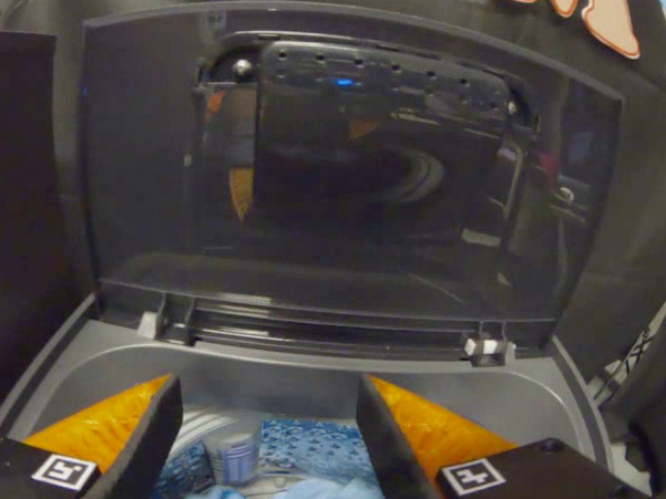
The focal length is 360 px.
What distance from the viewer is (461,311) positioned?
246 millimetres

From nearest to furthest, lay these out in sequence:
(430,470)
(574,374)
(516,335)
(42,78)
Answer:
(430,470) → (42,78) → (574,374) → (516,335)

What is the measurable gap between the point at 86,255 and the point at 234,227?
0.377ft

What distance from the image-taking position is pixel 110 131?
17.4 centimetres

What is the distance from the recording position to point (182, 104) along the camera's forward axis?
0.560ft

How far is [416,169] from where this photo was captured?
19.5cm

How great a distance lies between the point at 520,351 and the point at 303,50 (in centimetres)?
28.2

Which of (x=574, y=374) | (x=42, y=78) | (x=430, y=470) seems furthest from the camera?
(x=574, y=374)

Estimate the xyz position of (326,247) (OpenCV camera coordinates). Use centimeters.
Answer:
(-0.4, -0.2, 22.0)

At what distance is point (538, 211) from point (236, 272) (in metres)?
0.20

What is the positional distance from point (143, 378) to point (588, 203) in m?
0.33

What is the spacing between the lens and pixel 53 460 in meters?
0.06

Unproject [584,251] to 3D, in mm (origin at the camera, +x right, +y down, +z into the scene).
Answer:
(186, 3, 221)

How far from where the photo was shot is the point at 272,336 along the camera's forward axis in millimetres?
244

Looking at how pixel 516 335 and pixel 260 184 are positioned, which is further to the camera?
pixel 516 335

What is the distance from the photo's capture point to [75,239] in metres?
0.22

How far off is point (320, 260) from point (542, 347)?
20.4 cm

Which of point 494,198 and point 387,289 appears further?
point 387,289

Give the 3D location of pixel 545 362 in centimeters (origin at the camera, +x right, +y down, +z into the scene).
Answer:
(17.3, 10.2, 24.1)

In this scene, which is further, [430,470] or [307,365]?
[307,365]

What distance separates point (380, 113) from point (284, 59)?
6.0 centimetres

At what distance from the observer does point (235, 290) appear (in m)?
0.24

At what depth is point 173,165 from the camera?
0.621 feet
